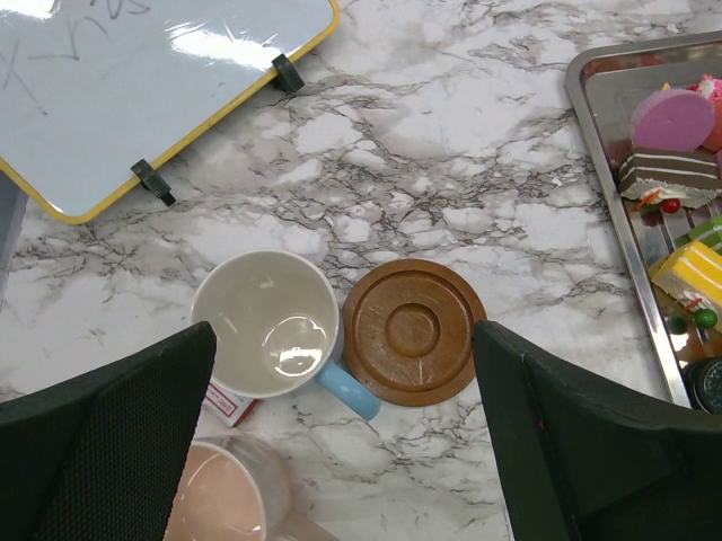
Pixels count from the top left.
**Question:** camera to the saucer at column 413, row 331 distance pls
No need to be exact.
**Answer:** 13 inches

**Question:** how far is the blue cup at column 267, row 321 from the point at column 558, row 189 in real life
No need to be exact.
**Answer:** 10 inches

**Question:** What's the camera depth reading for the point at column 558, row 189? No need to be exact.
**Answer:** 14 inches

